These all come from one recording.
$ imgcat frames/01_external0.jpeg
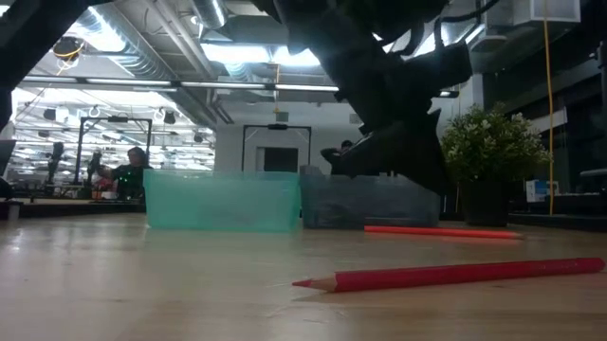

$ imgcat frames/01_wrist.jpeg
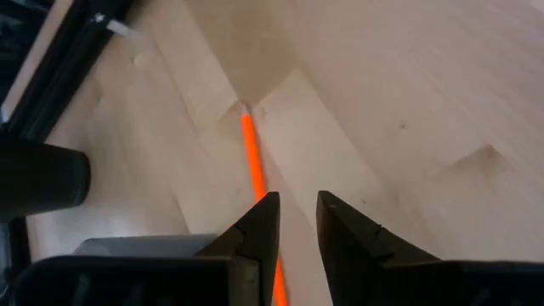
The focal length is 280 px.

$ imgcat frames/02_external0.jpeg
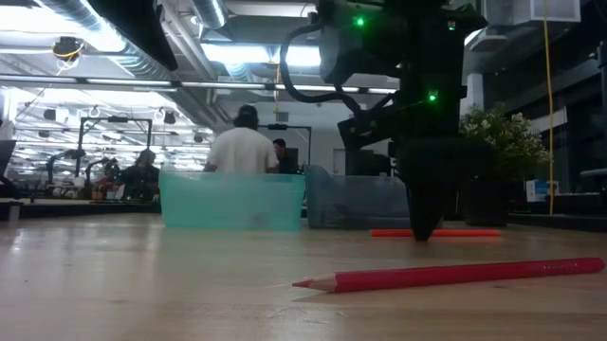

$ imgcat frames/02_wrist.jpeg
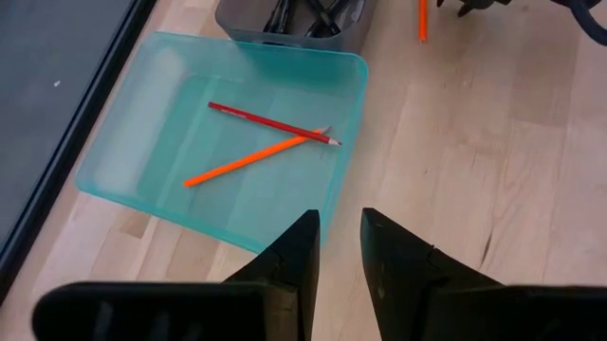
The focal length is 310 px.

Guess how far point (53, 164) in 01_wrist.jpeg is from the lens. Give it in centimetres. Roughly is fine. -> Around 27 cm
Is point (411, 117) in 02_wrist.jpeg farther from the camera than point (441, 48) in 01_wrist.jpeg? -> Yes
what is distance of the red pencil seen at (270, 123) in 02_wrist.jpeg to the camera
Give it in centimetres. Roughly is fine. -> Around 34 cm
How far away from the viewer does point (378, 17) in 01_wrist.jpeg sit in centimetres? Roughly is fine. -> Around 15 cm
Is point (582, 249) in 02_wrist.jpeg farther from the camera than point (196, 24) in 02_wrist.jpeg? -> No
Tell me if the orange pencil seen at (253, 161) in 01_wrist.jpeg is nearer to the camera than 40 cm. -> Yes
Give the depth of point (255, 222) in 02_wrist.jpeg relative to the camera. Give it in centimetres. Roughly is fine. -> Around 32 cm
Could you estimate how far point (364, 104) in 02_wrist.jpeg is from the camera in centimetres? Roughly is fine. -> Around 33 cm
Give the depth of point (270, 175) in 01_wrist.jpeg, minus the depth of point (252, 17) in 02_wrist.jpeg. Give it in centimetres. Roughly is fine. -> -20 cm
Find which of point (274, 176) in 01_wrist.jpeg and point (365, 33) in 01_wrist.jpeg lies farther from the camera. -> Point (274, 176) in 01_wrist.jpeg
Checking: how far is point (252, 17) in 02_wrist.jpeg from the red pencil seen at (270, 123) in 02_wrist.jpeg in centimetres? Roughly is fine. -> Around 14 cm
